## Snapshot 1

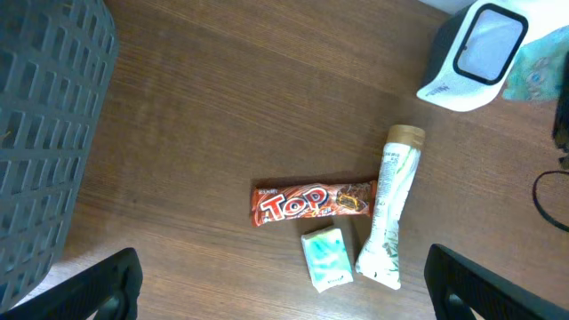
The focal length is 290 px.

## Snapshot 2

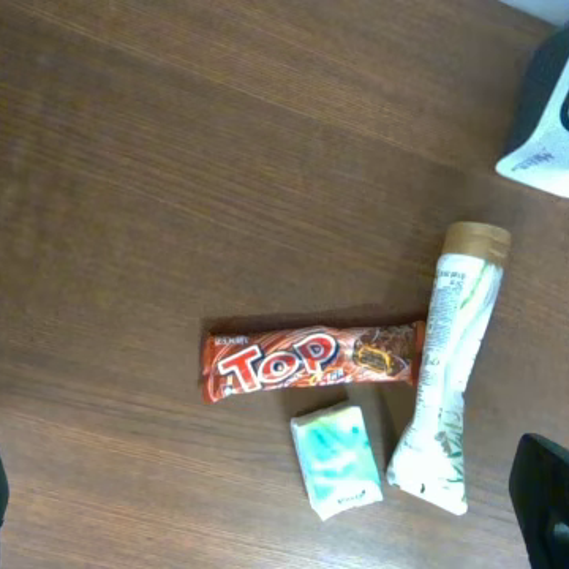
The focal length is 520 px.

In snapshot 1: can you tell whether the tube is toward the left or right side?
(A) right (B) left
(A)
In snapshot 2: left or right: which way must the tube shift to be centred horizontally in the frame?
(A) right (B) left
(B)
